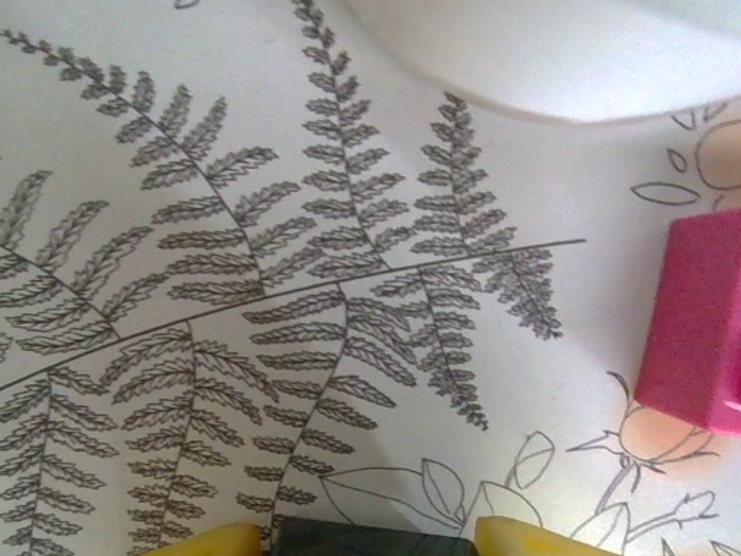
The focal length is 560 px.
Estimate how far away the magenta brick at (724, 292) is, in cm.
7.9
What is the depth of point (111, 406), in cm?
9.2
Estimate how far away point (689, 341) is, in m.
0.084
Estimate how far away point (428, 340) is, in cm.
9.3
